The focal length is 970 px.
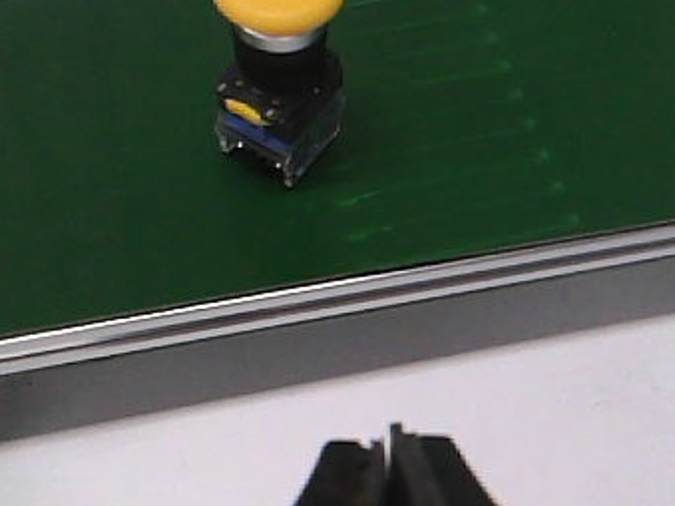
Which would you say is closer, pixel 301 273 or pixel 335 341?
pixel 301 273

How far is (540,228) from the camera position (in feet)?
1.084

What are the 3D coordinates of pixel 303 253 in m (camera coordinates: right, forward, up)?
(-0.011, 0.321, 0.000)

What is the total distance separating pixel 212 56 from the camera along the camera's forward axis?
36.6 cm

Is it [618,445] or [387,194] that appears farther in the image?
[618,445]

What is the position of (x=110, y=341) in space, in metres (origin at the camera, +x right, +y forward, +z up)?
(-0.071, 0.309, -0.028)

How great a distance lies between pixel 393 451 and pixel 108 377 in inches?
10.61

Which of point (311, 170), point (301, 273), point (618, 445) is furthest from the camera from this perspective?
point (618, 445)

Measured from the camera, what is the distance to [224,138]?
326mm

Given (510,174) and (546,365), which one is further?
(546,365)

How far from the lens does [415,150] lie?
1.136ft

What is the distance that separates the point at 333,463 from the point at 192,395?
0.263 metres

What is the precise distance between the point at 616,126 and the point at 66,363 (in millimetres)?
209

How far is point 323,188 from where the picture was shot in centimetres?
33.6

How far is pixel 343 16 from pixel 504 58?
0.064 m

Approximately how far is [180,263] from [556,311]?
0.529ft

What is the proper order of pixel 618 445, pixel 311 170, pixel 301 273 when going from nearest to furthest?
1. pixel 301 273
2. pixel 311 170
3. pixel 618 445

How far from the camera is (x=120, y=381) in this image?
1.212 feet

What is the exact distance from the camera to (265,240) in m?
0.323

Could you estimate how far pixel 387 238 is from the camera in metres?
0.326

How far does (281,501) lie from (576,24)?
0.214 metres

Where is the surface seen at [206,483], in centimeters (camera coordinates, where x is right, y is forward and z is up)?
(-4.7, 34.9, -8.2)

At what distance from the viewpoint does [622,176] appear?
34.4cm
